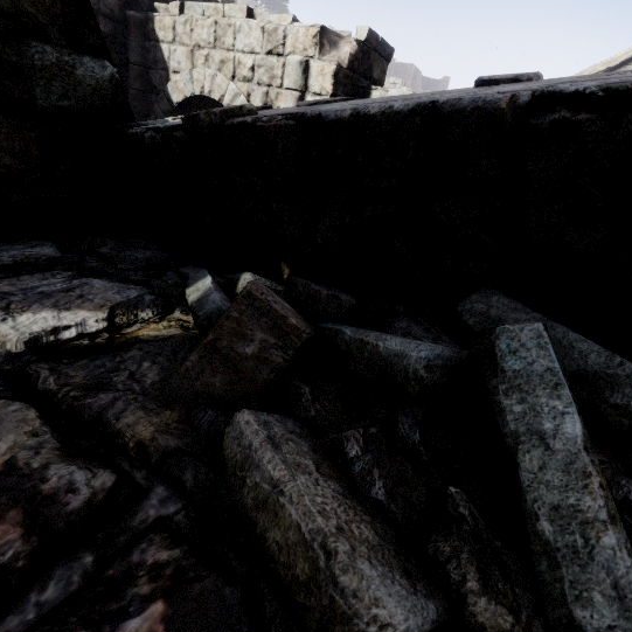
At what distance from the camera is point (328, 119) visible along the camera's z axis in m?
1.65

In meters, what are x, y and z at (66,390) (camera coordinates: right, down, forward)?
(-0.97, 0.29, 1.48)

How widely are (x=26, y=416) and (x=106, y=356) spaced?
42cm

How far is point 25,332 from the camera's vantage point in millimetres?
1792

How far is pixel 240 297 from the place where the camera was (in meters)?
1.48

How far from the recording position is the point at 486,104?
121 centimetres

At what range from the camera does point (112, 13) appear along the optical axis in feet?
27.7

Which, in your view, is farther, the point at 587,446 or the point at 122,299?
the point at 122,299

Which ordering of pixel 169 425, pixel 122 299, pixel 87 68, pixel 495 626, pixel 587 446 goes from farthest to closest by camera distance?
pixel 87 68 > pixel 122 299 > pixel 169 425 > pixel 587 446 > pixel 495 626

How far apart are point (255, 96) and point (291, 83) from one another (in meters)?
1.03

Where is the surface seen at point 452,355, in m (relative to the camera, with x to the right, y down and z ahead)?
(0.43, 0.13, 1.15)

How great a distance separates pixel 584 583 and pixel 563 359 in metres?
0.60

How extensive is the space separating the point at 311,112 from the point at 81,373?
59.7 inches

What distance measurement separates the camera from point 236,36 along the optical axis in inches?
292

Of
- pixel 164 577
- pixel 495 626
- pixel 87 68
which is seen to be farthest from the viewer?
pixel 87 68

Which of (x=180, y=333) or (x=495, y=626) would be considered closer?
(x=495, y=626)

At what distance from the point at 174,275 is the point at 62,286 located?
2.21ft

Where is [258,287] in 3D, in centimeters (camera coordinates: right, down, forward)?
(-22, -11, 147)

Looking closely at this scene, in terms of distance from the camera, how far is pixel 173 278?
105 inches

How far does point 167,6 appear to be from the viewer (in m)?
8.40

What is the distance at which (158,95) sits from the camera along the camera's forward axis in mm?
8926

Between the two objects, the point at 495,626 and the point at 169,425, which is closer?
the point at 495,626

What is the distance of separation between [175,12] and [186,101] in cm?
162
